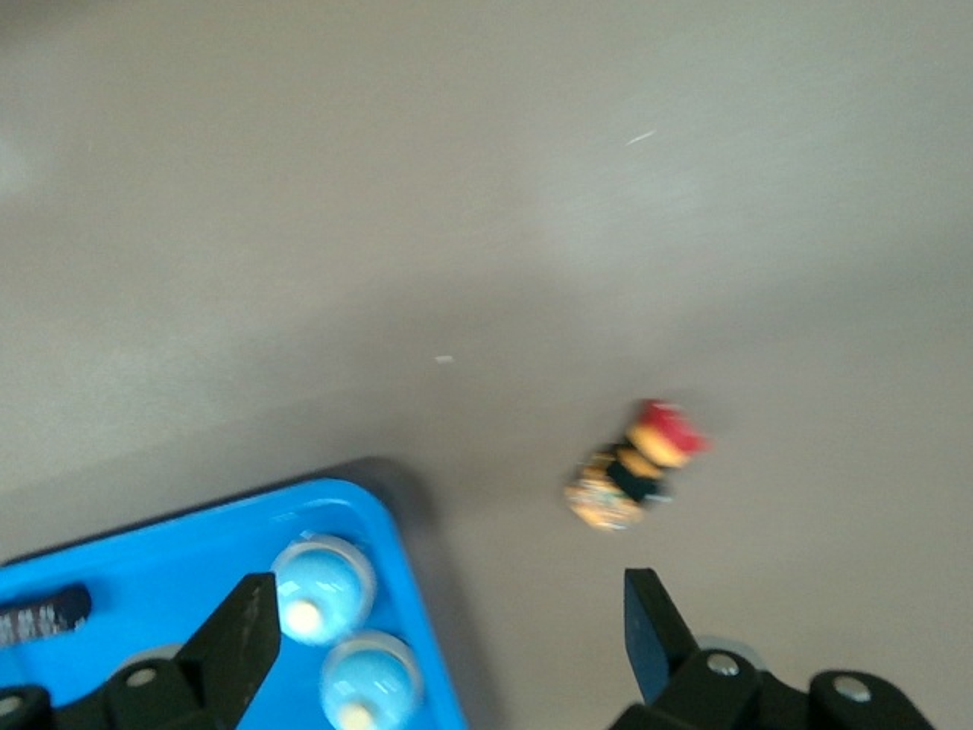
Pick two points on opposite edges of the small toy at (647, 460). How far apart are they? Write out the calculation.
Actual size: about 8.0 cm
Edges: (587, 522), (687, 420)
Apparent size = sqrt((687 - 587)^2 + (522 - 420)^2) = 143 px
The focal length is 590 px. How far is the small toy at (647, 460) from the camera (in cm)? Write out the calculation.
Distance from the camera = focal length * actual size / apparent size = 590 * 8.0 / 143 = 33.0 cm
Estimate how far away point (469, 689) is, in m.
0.391
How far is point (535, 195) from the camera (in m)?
0.332
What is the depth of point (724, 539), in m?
0.357
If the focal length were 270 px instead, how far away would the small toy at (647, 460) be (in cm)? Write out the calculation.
Distance from the camera = focal length * actual size / apparent size = 270 * 8.0 / 143 = 15.1 cm
